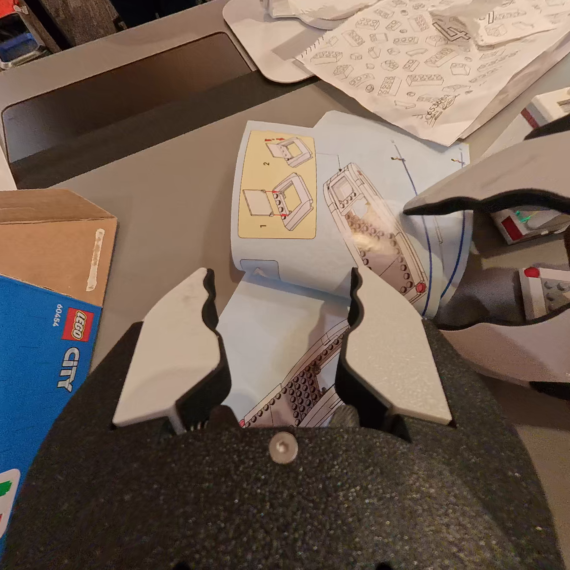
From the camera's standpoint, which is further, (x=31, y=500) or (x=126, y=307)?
(x=126, y=307)

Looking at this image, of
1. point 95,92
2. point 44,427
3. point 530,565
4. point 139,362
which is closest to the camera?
point 530,565

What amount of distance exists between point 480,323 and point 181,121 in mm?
290

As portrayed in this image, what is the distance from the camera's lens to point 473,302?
0.552ft

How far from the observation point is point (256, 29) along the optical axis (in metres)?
0.270

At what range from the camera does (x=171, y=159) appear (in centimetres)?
22.1

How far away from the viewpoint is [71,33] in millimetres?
1748

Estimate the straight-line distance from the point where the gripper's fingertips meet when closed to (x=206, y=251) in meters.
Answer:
0.079

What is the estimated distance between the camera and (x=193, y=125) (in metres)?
0.234

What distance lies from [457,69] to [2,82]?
0.475 m

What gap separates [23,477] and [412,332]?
7.83 inches

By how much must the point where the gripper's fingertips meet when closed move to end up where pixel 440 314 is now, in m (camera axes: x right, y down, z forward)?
(0.109, 0.030, 0.022)

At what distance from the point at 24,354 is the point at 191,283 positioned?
4.00 inches

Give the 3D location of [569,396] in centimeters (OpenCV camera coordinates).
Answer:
(9.8, 3.9, 8.3)

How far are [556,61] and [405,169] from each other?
0.229 m

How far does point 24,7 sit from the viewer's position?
1843mm

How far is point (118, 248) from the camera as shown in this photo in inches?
7.69

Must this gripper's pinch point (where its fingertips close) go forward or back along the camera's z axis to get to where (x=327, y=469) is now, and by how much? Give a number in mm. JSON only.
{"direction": "back", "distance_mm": 97}

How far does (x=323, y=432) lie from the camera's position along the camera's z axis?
0.171ft

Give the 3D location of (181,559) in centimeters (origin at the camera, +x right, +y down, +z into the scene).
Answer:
(-1.6, 4.2, 3.7)

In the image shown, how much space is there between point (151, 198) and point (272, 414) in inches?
7.87

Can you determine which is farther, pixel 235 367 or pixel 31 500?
pixel 235 367

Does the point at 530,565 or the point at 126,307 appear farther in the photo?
the point at 126,307

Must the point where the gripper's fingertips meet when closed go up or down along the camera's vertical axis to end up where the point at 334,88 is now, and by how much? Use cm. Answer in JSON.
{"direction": "up", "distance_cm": 18.9}

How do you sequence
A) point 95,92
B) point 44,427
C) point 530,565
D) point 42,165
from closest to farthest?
1. point 530,565
2. point 44,427
3. point 42,165
4. point 95,92

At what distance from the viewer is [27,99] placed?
25.7 cm

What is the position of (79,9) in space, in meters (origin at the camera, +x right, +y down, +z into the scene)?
(-1.590, -2.126, 1.846)
